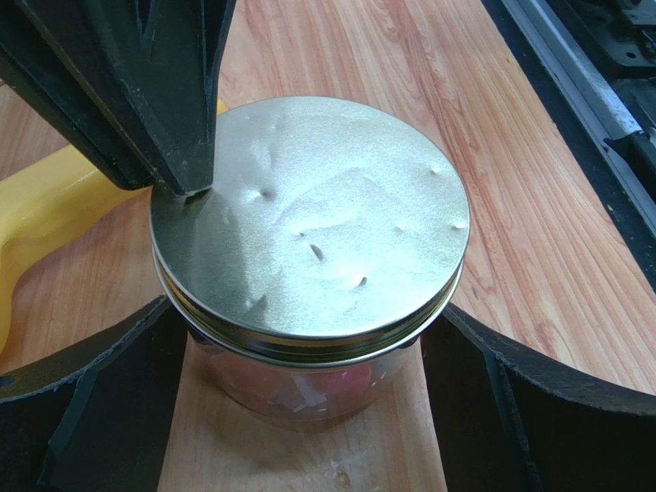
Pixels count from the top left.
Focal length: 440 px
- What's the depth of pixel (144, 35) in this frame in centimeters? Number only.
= 7.7
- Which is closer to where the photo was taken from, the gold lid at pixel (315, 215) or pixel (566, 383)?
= pixel (566, 383)
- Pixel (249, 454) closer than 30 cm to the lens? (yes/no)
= Yes
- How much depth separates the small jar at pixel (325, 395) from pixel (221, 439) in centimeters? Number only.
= 2.2
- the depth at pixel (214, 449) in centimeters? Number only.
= 13.9
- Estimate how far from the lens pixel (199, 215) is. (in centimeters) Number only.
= 10.5
